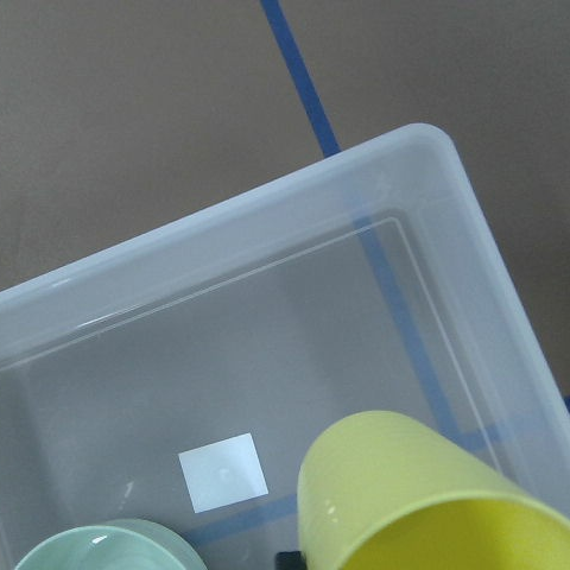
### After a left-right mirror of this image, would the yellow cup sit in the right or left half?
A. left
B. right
A

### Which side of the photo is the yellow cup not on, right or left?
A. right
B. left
B

